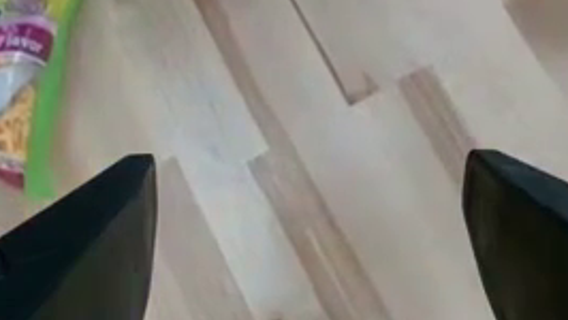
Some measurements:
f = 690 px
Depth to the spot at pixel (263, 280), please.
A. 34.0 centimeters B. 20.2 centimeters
A
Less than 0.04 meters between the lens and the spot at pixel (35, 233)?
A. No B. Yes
A
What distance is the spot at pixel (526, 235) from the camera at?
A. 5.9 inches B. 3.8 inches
B
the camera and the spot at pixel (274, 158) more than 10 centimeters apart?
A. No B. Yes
B
